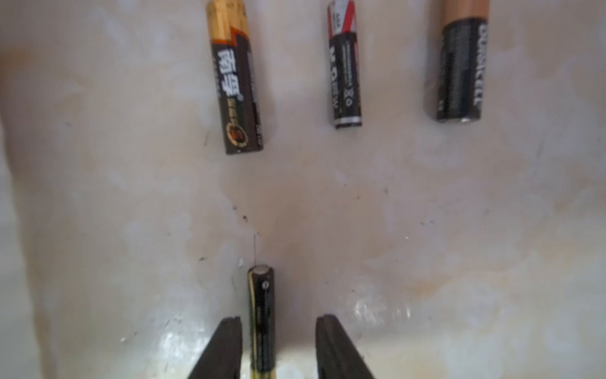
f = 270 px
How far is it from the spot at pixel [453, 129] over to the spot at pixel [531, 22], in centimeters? 5.0
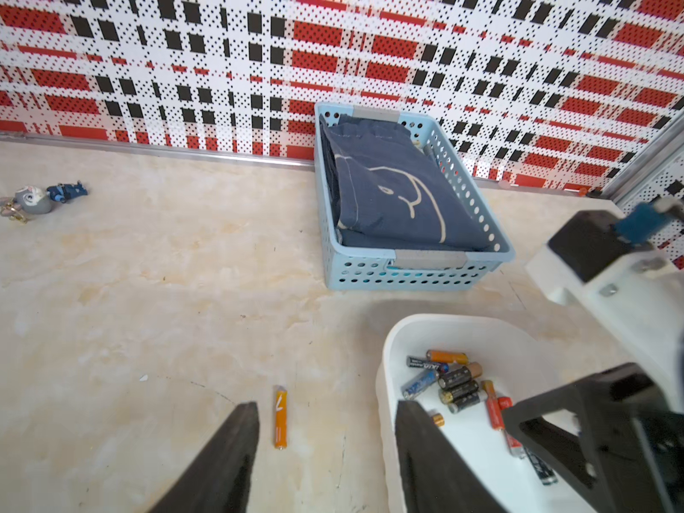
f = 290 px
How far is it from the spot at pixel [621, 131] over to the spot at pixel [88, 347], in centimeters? 88.6
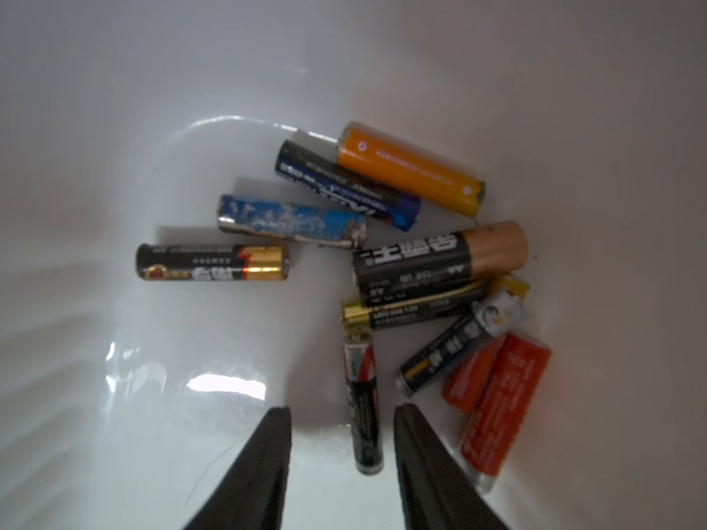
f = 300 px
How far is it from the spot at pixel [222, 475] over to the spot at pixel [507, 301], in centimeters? 11.5
